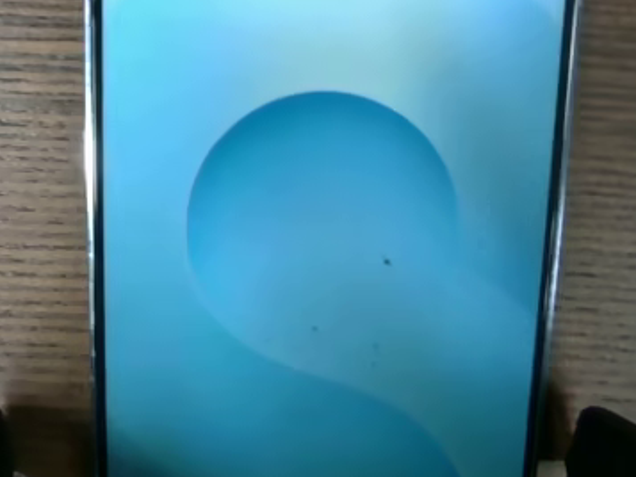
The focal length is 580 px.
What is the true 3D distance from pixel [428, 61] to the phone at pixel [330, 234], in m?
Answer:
0.030 m
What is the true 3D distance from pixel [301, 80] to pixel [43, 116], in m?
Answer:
0.043 m
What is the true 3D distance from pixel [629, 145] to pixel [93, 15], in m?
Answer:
0.090 m
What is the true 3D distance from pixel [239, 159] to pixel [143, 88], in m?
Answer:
0.018 m
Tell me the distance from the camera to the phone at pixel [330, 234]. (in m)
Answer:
0.089 m
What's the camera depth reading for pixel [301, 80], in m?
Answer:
0.086 m
